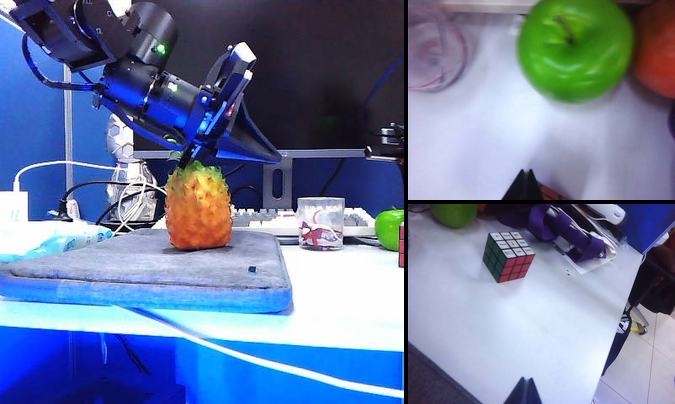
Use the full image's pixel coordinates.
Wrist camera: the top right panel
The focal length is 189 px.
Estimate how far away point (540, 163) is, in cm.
17.6
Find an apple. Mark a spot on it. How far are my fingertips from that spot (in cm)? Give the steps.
Where the fingertips would meet: at (526, 173), depth ≈ 9.6 cm
Apple: at (575, 50), depth ≈ 11.5 cm
Ahead = object depth - fingertip depth = 11.5 - 9.6 = 1.9 cm
Right of the fingertips ≈ 2.8 cm
Down from the fingertips ≈ -6.7 cm
Distance = √(ahead² + right² + down²) = √(1.9² + 2.8² + (-6.7)²) = 7.5 cm
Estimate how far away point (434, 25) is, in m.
0.182
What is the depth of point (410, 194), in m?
0.183
